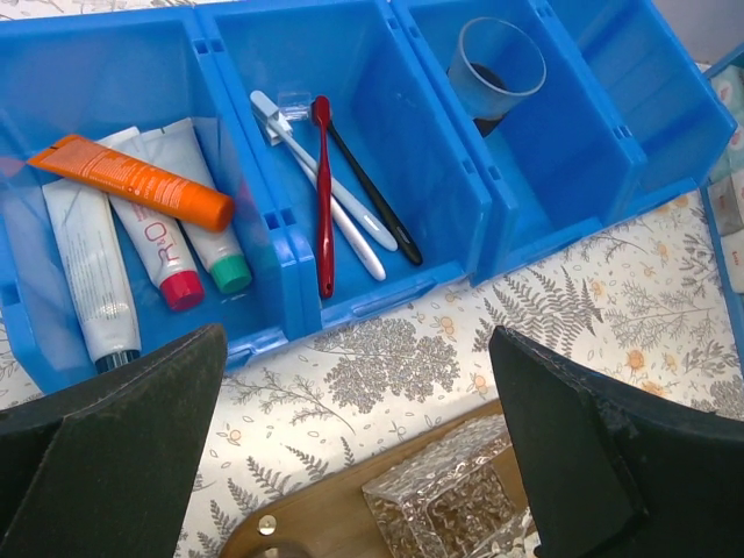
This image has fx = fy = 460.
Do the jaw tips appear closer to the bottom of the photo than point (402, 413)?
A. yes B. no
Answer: B
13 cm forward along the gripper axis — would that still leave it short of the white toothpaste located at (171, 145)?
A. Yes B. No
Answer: A
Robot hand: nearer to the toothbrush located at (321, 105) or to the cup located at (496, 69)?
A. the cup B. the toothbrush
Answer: B
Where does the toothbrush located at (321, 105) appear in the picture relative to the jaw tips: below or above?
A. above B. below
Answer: A
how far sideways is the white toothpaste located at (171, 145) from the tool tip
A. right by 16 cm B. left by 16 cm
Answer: B
